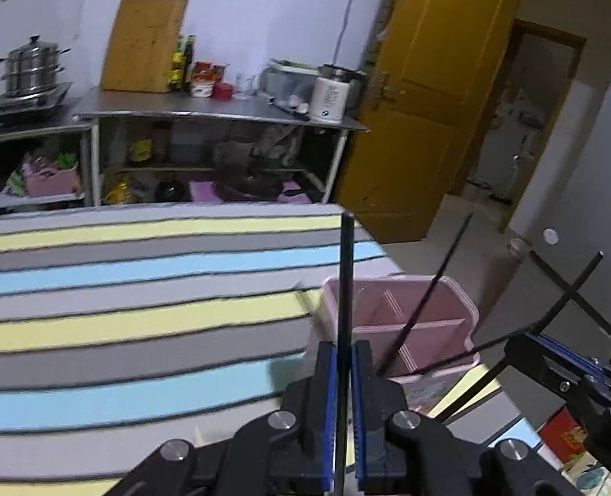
Need depth of pixel column 144, row 191 from the camera.
a: 5 ft b: 8 ft c: 14 ft
Answer: a
Compare the depth of pixel column 508, row 257 and pixel column 418, row 116; which is closer to the camera?
a: pixel column 508, row 257 b: pixel column 418, row 116
Answer: b
Depth of pixel column 71, row 135 from the viewer?
a: 3 ft b: 6 ft c: 1 ft d: 2 ft
Answer: a
is pixel column 379, row 179 further away than 2.6 ft from cam
a: Yes b: No
Answer: a
What's the 3D distance pixel column 508, row 257 to pixel column 197, row 200?
a: 30 ft b: 8 ft c: 15 ft d: 61 ft
Answer: b
Is pixel column 197, row 200 or pixel column 241, row 452 the nearer one?
a: pixel column 241, row 452 b: pixel column 197, row 200
Answer: a
Distance between pixel column 71, row 135 and pixel column 144, row 191 please
a: 1 ft b: 5 ft c: 2 ft d: 3 ft
Answer: c
